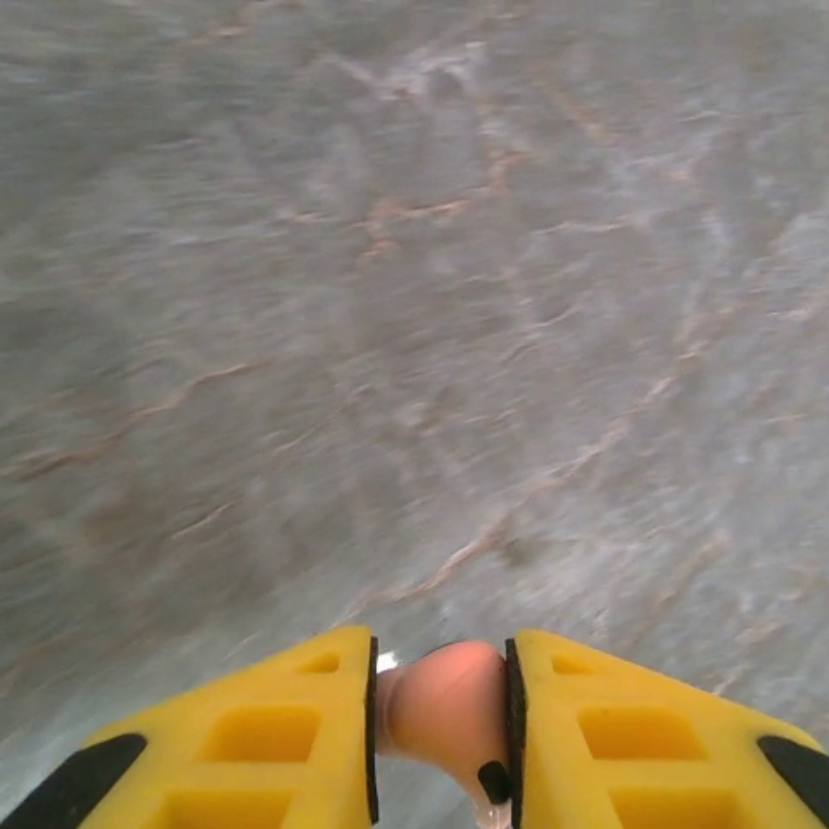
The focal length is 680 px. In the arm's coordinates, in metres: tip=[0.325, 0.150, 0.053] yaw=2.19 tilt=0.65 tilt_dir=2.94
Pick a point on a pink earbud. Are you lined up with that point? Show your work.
Pink earbud: pixel (451, 691)
Going straight down, the gripper lands at: (451, 662)
Error right in the picture ≈ -0.003 m
Error up in the picture ≈ -0.001 m
Picture right, in the arm's axes = (cos(yaw), sin(yaw)) = (cos(2.19), sin(2.19)) = (-0.580, 0.814)
Picture up, in the arm's axes = (-sin(yaw), cos(yaw)) = (-0.814, -0.580)
Move = error right × picture right + error up × picture up = -0.003 × (-0.580, 0.814) + (-0.001) × (-0.814, -0.580) = (0.003, -0.002) m
Target = tip + move = (0.325, 0.150) + (0.003, -0.002) = (0.328, 0.148) m
Distance to move = √(0.003² + (-0.002)²) = 0.004 m
Lined up (within 0.02 m)? 0.004 < 0.02, so yes
